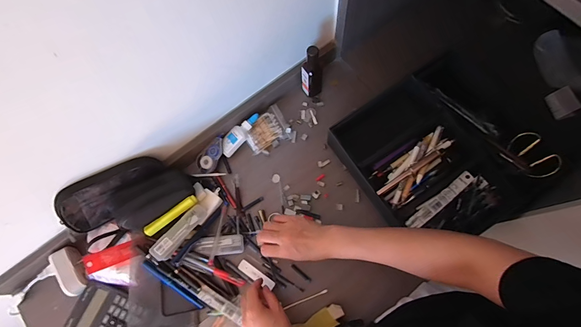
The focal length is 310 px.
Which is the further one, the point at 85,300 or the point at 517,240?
the point at 85,300

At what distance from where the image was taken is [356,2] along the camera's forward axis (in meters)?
0.60

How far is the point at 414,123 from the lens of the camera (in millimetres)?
638

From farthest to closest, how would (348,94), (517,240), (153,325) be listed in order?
(348,94), (153,325), (517,240)

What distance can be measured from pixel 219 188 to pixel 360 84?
1.298ft

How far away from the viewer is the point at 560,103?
2.073 feet

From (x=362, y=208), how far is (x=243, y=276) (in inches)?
10.60

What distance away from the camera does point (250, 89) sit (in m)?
0.66

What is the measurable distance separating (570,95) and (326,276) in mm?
612

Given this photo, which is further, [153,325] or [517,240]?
[153,325]

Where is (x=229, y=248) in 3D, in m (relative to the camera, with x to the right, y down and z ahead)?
(-0.117, 0.165, 0.608)

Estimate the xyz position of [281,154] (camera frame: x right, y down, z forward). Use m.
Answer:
(-0.020, -0.019, 0.679)

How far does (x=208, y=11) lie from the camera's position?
1.931 ft

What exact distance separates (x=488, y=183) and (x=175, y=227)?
23.37 inches

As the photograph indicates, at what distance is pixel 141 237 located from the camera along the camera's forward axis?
0.59m

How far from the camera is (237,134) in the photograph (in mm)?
665

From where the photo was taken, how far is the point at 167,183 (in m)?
0.59

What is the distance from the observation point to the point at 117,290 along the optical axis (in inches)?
23.47

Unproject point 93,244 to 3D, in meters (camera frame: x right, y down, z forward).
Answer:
(-0.360, 0.147, 0.579)

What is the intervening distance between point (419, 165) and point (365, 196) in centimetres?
12.5

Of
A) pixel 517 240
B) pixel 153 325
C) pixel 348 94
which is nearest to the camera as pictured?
pixel 517 240

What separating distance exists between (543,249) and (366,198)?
296mm
